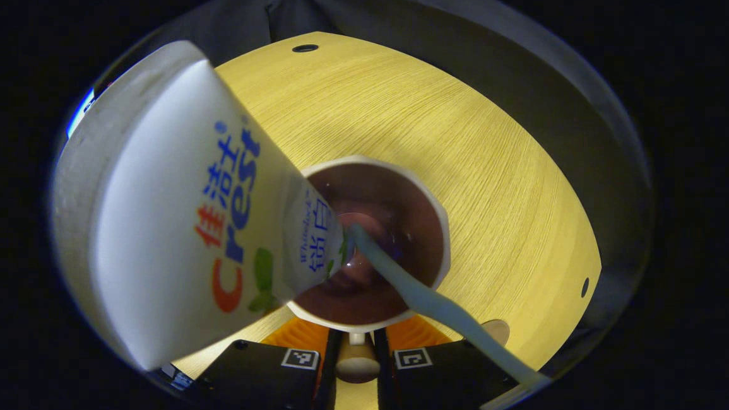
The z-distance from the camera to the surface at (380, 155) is 18.7 centimetres.
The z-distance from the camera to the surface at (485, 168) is 19.7 centimetres.
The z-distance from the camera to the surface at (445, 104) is 22.5 centimetres.
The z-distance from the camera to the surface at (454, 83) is 25.1 centimetres.
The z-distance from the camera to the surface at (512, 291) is 15.6 centimetres.
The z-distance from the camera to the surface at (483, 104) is 24.3 centimetres.
